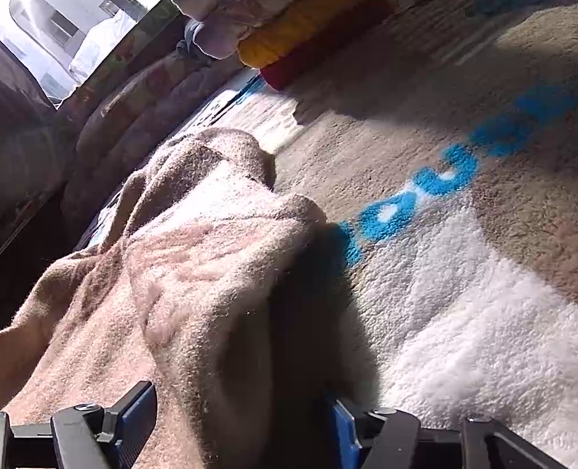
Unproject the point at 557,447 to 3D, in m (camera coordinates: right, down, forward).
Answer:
(0.065, 0.046, 0.079)

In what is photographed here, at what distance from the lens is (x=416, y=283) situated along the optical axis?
148 millimetres

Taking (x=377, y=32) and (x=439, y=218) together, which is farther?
(x=377, y=32)

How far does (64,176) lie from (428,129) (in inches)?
81.49

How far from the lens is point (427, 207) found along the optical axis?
0.555 feet

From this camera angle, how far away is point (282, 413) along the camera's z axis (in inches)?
5.79

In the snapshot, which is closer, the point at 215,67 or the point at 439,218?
the point at 439,218

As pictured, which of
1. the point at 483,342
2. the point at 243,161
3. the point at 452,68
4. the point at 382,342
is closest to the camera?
the point at 483,342

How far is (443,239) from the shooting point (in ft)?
0.50

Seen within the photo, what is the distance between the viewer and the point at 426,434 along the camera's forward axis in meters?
0.08

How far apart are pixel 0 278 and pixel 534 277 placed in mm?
1746

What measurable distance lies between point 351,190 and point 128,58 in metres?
1.75

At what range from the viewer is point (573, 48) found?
166mm

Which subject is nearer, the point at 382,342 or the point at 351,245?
the point at 382,342

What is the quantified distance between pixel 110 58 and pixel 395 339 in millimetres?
1870

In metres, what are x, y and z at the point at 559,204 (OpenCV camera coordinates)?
(0.089, -0.012, 0.124)

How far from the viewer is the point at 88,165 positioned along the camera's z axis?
1538mm

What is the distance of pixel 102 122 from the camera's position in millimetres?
1466

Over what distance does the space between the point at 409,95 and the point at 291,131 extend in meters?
0.15

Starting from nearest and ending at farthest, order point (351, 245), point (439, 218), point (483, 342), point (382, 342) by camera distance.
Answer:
1. point (483, 342)
2. point (382, 342)
3. point (439, 218)
4. point (351, 245)

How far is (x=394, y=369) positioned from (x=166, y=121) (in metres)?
1.35

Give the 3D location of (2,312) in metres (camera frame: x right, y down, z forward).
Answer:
(-1.082, 0.272, 1.382)

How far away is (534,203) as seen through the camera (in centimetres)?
13.3
